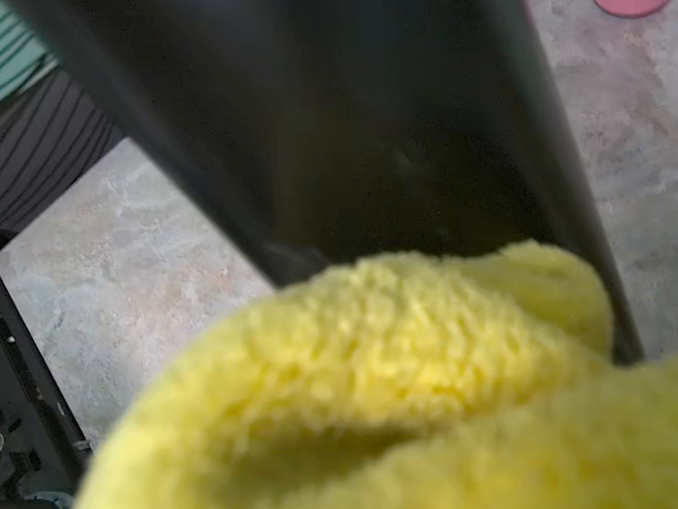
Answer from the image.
the surface at (123, 308) ↔ the surface at (199, 309) distance:
7.0 cm.
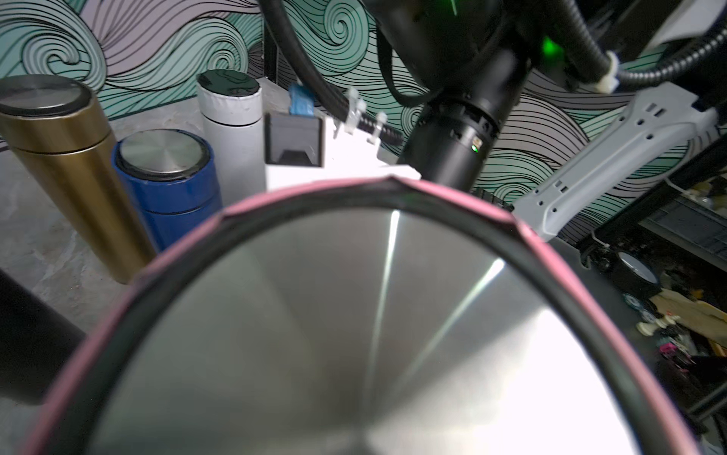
the surface at (571, 49) ↔ the surface at (89, 278) distance:
51.7 cm.
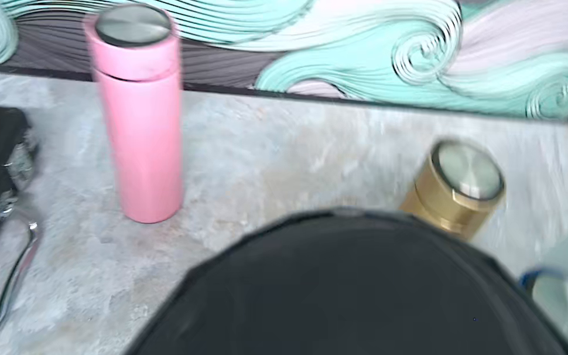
the surface at (252, 139) ↔ the surface at (478, 113) distance:
45.5 cm.
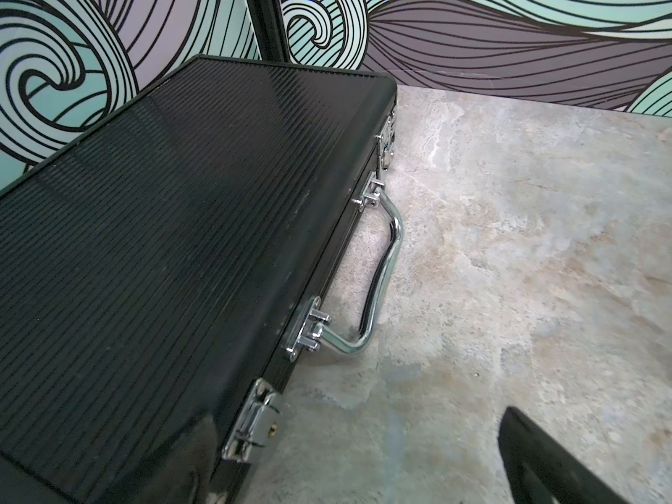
the surface at (594, 457) ↔ the surface at (319, 24) distance:
47.6 cm.
